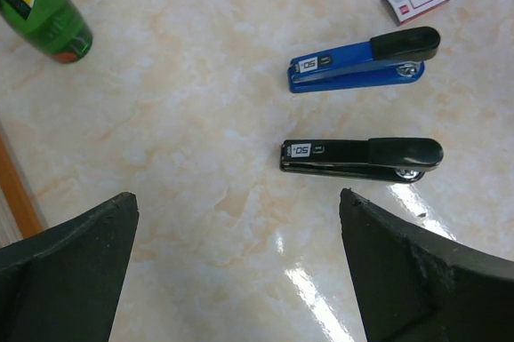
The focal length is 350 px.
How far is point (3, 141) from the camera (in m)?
0.399
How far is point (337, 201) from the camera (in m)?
0.371
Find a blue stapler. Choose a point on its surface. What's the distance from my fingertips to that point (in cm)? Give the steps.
Where the fingertips would meet: pixel (236, 200), depth ≈ 14.9 cm
Blue stapler: pixel (388, 59), depth ≈ 34.6 cm
Ahead = object depth − fingertip depth = 34.6 − 14.9 = 19.7 cm
Right of the fingertips ≈ 15.4 cm
Down from the fingertips ≈ -11.5 cm
Distance = √(ahead² + right² + down²) = √(19.7² + 15.4² + (-11.5)²) = 27.5 cm
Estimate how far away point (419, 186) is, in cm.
36.7
